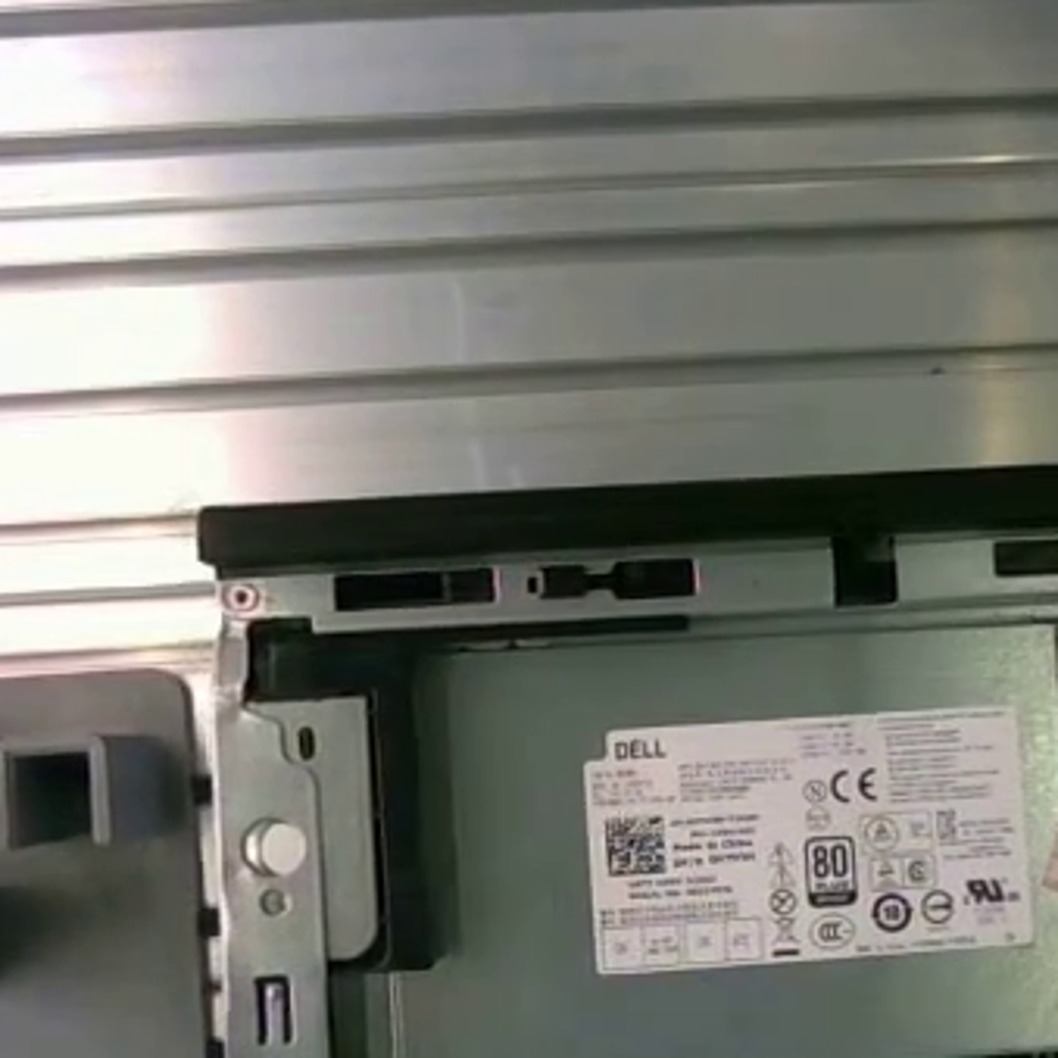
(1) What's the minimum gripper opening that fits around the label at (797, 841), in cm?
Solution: ~4.2 cm
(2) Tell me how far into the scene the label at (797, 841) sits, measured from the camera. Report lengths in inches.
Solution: ~8.5 in
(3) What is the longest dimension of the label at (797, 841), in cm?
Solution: ~7.6 cm
